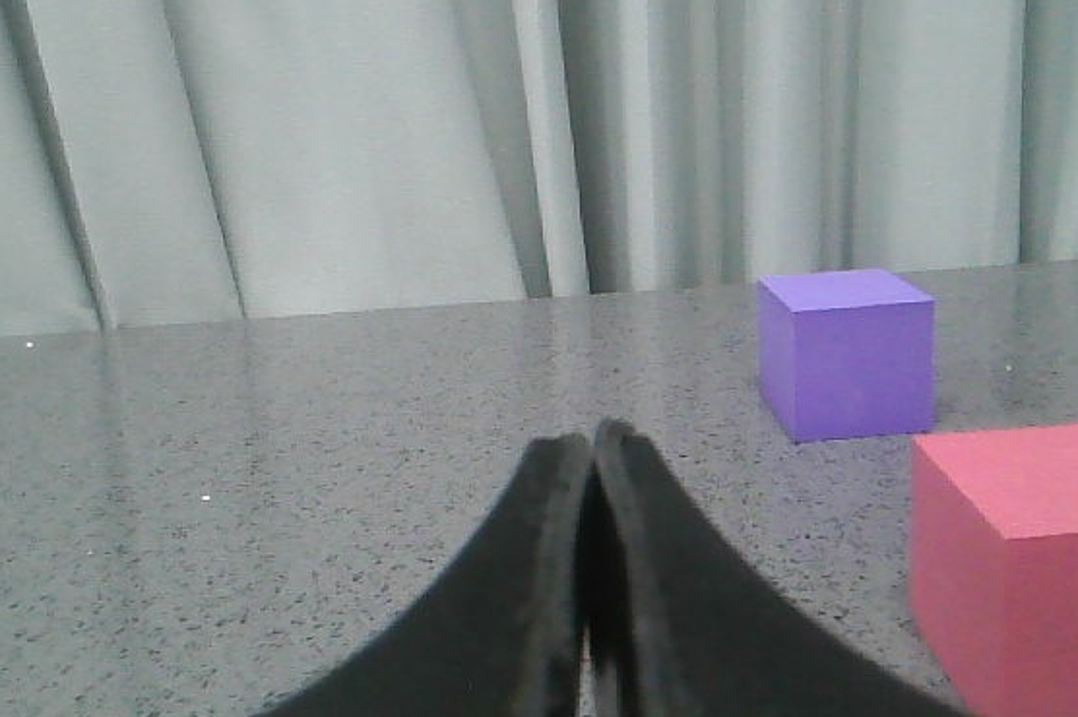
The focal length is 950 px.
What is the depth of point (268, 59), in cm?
63.3
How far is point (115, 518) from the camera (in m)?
0.388
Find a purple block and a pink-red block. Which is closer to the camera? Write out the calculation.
Purple block: at (846, 340), depth ~ 40.3 cm
Pink-red block: at (1057, 584), depth ~ 22.3 cm
Compare the depths: 22.3 < 40.3
Closer to the camera: pink-red block
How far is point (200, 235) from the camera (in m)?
0.652
